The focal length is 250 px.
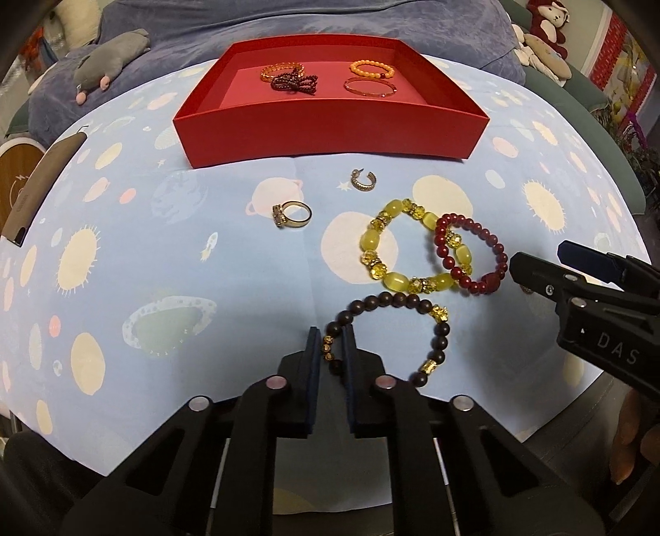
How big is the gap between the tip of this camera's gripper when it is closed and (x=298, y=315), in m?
0.020

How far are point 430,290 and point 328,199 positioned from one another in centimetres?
8.6

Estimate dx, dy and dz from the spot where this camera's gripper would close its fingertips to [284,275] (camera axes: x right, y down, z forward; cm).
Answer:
(-2.6, -3.0, 1.1)

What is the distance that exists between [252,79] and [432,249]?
299 mm

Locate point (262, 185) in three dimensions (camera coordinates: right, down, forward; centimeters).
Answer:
(-4.8, -5.8, 16.8)

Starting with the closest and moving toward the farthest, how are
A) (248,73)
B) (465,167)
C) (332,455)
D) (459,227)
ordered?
(332,455) < (459,227) < (465,167) < (248,73)

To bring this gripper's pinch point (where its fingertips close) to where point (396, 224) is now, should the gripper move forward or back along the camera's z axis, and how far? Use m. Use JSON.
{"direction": "forward", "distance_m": 0.029}

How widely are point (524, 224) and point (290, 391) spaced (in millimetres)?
220

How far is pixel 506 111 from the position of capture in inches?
10.72

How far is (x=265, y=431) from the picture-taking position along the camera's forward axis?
0.185 ft

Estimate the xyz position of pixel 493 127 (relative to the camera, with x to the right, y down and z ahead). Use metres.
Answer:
(0.206, -0.177, 0.236)

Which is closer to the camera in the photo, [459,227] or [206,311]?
[206,311]

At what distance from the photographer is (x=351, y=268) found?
0.144m

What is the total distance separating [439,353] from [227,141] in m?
0.195

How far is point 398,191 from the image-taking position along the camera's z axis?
0.173 m

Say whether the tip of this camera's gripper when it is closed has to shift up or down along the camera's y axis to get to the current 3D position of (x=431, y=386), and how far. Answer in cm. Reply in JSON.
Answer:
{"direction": "down", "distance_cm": 2.9}

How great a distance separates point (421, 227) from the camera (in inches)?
6.33

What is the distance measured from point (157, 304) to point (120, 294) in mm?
38

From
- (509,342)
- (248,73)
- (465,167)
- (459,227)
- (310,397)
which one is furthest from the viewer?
(248,73)

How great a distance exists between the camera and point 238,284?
0.139 meters

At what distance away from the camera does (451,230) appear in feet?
0.530

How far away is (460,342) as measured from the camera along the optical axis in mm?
129

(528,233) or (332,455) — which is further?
(528,233)

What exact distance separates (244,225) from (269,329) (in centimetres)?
6.9

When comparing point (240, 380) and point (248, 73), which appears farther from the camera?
point (248, 73)

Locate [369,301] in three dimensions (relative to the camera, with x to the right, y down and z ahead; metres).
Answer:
(0.021, 0.018, 0.133)

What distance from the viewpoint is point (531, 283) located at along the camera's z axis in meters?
0.109
